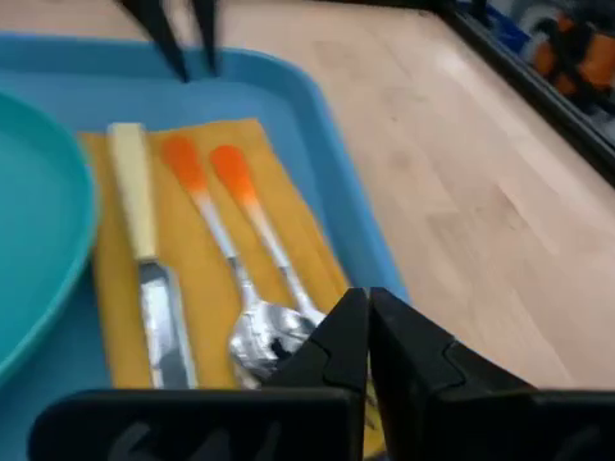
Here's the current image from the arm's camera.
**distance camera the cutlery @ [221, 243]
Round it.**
around 23 cm

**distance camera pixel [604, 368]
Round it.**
around 22 cm

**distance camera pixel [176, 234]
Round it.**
around 23 cm

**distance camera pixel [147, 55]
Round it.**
around 33 cm

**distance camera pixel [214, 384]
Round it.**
around 18 cm

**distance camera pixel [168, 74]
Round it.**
around 34 cm

